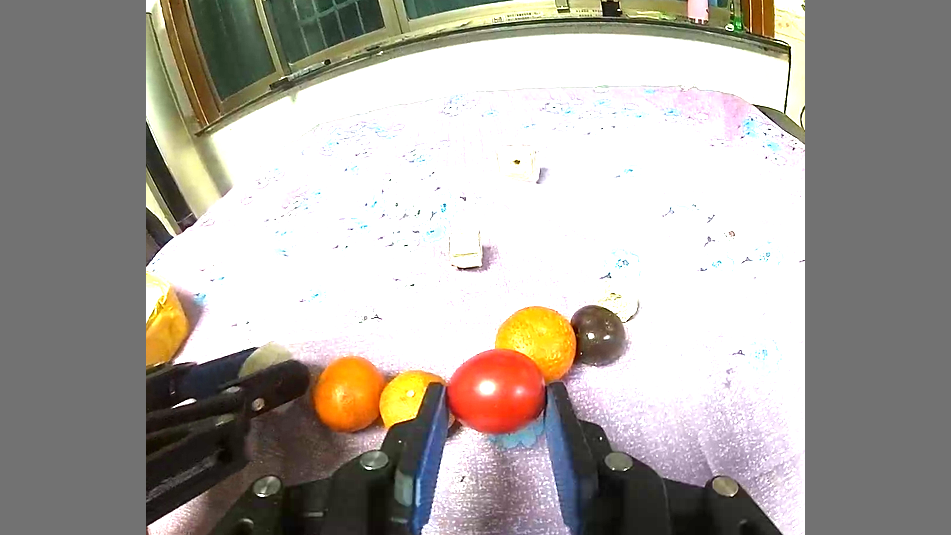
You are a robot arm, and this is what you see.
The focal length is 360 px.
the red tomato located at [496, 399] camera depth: 10.0 centimeters
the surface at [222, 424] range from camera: 9.4 centimeters
